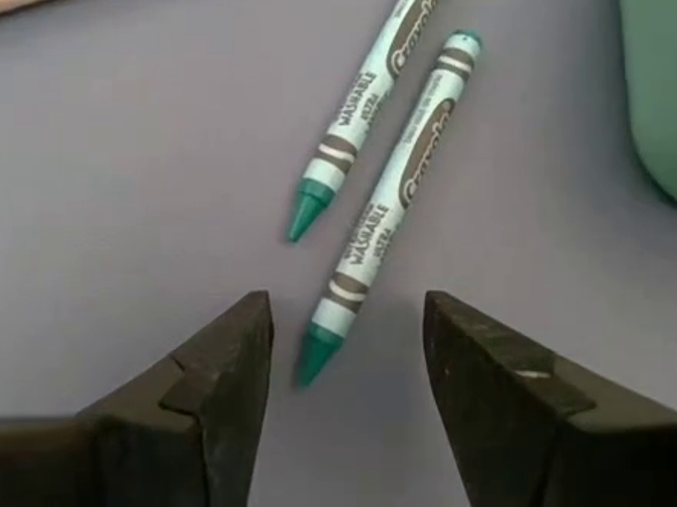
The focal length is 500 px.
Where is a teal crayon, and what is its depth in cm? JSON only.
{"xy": [407, 165], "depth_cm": 11.1}
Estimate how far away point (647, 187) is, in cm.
12.8
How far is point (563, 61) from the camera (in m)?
0.129
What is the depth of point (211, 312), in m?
0.106
